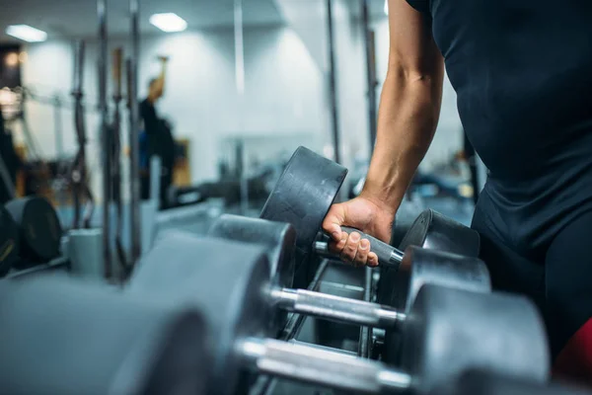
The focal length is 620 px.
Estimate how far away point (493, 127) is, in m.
0.873
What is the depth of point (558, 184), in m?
0.845
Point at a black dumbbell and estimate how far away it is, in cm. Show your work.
Position in the image: (334, 305)
Edge pixels: (208, 234), (490, 289)
Size in the image = √((490 − 208)² + (289 − 234)²) = 287 px
Actual size ≈ 36.0 cm
Depth = focal length × actual size / size in the image = 620 × 36.0 / 287 = 77.8 cm
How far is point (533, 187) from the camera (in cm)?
87.1
